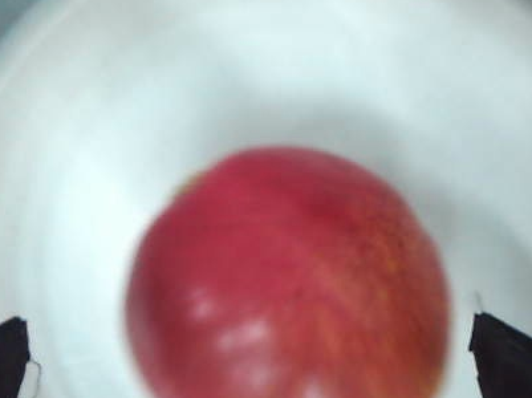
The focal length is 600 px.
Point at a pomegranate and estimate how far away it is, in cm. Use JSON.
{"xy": [287, 296], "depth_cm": 12.0}
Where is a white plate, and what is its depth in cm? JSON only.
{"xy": [352, 33], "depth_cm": 17.2}
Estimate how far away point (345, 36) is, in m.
0.173
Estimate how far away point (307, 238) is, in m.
0.123
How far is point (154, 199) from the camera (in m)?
0.191
